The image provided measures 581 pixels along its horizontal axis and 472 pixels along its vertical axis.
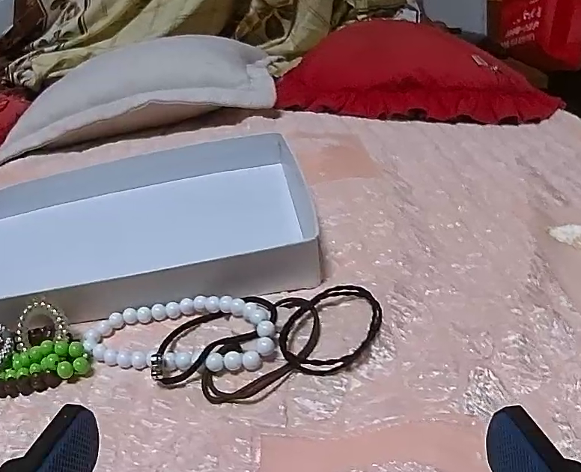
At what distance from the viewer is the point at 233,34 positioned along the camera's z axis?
1.074m

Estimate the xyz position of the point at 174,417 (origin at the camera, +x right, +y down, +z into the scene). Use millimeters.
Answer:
(-56, 86, 204)

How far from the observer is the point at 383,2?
108.2 cm

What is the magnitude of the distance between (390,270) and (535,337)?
101 millimetres

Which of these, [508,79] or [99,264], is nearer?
[99,264]

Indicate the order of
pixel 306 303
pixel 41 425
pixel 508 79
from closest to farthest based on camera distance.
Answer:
pixel 41 425 → pixel 306 303 → pixel 508 79

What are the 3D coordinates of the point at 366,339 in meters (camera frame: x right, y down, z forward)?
(0.039, 0.052, 0.228)

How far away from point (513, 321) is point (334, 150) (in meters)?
0.277

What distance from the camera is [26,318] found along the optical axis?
0.251 meters

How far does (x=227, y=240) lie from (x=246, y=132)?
23.7 centimetres

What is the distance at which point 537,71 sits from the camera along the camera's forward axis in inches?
40.78

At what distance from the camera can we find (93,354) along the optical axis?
0.241 metres

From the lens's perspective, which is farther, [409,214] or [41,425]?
[409,214]

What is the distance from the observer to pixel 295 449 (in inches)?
7.24

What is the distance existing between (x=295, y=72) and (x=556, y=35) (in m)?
0.742

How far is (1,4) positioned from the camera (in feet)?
3.575

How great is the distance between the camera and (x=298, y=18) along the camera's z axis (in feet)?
3.554

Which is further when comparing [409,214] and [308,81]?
[308,81]

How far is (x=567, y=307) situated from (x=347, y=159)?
0.255 meters

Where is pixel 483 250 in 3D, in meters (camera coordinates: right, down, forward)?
(0.131, 0.008, 0.296)

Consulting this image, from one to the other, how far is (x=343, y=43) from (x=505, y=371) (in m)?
0.578

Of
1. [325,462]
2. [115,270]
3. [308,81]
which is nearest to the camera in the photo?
[325,462]

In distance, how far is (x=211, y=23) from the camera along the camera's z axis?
101.1 centimetres
